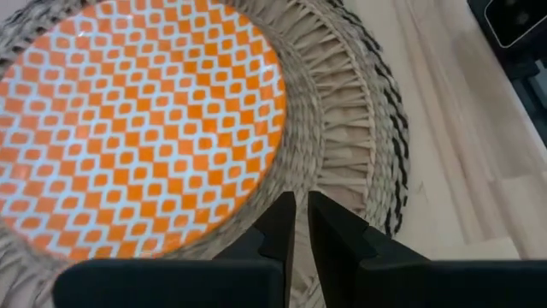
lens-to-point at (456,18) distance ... 247 millimetres.
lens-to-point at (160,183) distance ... 189 millimetres.
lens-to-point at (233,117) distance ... 205 millimetres.
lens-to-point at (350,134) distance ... 211 millimetres.
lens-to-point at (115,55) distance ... 227 millimetres.
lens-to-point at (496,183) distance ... 198 millimetres.
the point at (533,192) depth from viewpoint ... 195 millimetres.
